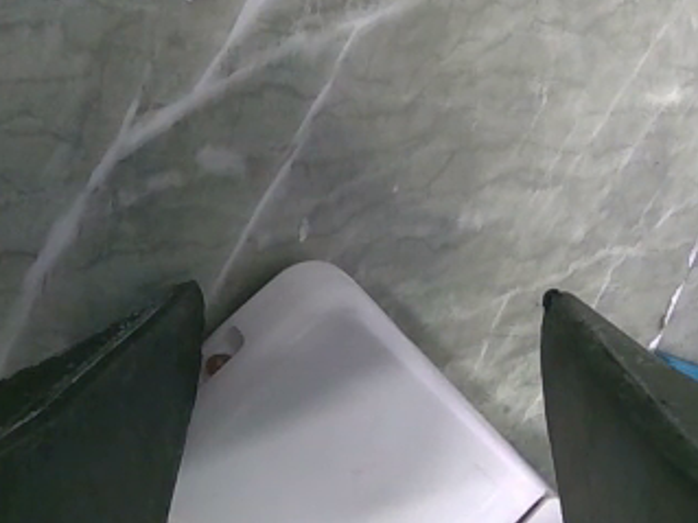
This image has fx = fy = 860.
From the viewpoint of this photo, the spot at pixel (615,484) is 10.2 centimeters away.
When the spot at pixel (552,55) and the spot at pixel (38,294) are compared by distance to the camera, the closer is the spot at pixel (38,294).
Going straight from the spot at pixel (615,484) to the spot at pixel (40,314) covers 9.3 centimeters.
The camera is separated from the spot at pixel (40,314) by 14.3 centimeters.
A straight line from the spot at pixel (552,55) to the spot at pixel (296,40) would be 5.8 centimeters long.
